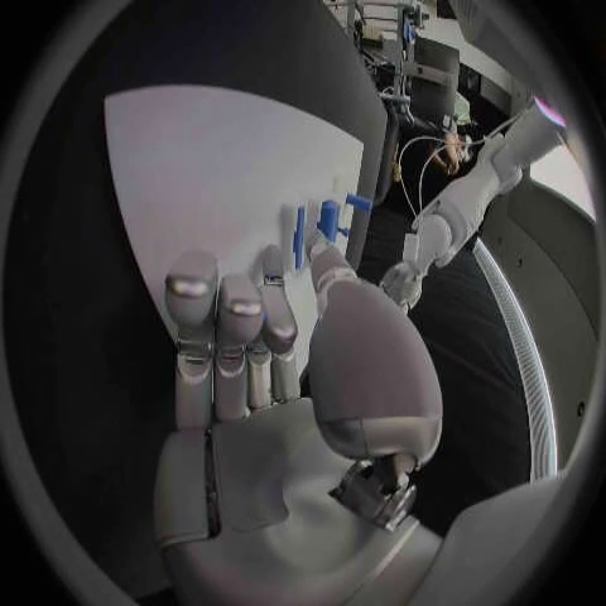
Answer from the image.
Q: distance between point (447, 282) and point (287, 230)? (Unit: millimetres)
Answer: 2022 millimetres
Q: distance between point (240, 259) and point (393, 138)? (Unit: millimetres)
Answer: 1554 millimetres
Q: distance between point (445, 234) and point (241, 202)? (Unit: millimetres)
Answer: 412 millimetres
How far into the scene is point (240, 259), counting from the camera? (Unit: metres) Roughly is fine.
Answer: 0.12 metres
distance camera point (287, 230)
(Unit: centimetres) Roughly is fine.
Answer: 15 centimetres
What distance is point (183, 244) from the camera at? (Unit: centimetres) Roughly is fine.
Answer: 8 centimetres
